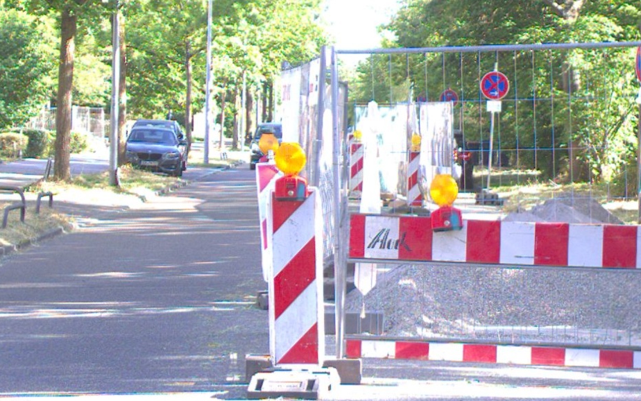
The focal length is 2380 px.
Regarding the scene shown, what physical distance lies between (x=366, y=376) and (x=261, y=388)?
625 millimetres

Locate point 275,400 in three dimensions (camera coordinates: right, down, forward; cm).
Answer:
(-25, 111, 1332)

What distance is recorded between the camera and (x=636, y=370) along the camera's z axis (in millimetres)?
14047

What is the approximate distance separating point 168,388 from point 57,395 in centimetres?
71

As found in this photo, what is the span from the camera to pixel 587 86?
175ft

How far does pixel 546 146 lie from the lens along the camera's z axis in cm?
7579

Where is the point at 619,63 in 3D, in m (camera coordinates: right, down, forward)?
(6.39, -2.90, 50.69)

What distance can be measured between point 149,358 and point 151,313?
371cm

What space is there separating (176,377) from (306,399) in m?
1.69

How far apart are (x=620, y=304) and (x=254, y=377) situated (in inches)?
198

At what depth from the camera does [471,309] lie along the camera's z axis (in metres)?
18.7

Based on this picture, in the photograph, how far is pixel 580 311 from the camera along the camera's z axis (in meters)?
18.9

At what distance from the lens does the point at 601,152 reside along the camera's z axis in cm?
5319

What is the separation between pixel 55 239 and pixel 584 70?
77.5 ft

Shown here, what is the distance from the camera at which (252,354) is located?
53.1 feet

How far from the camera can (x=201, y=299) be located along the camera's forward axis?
21.7m

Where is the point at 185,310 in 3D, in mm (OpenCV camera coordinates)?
(-1140, 924, 20077)

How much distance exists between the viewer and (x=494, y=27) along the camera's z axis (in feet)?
218
